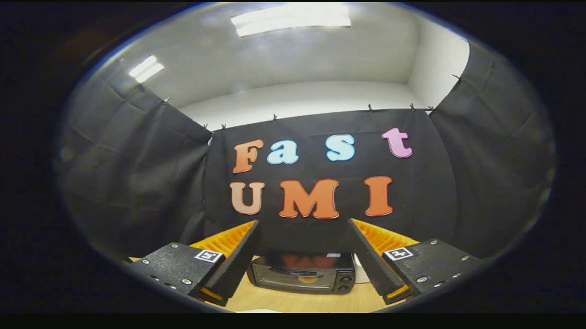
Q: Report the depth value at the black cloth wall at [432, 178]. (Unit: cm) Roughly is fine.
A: The black cloth wall at [432, 178] sits 80 cm from the camera.
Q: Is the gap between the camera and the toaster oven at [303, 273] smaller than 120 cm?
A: yes
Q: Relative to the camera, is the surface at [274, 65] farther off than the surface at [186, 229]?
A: yes
